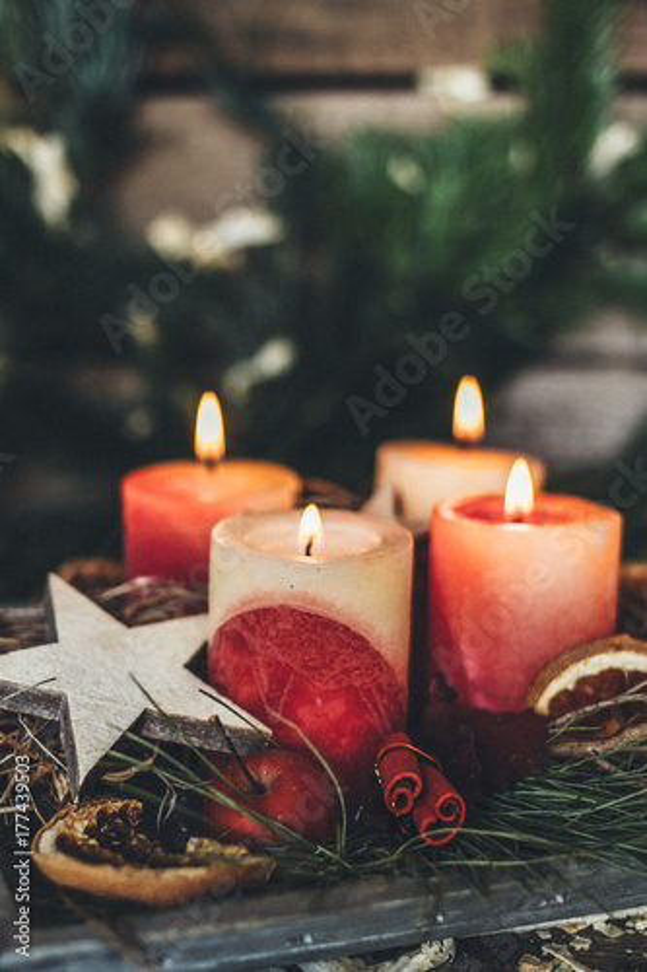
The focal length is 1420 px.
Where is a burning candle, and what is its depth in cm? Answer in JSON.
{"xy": [313, 628], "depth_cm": 48.2}
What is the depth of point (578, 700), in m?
0.504
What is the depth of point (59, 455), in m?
0.757
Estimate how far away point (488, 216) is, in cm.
69.9
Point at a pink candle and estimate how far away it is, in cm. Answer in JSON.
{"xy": [517, 590], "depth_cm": 51.9}
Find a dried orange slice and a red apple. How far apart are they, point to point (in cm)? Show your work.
Dried orange slice: pixel (136, 858), depth: about 44.2 cm
Red apple: pixel (274, 799), depth: about 45.4 cm
Gap across the image: about 4.5 cm
Depth gap = 45.4 - 44.2 = 1.2 cm
Total distance = sqrt(gap across the image^2 + depth gap^2) = sqrt(4.5^2 + 1.2^2) = 4.7 cm
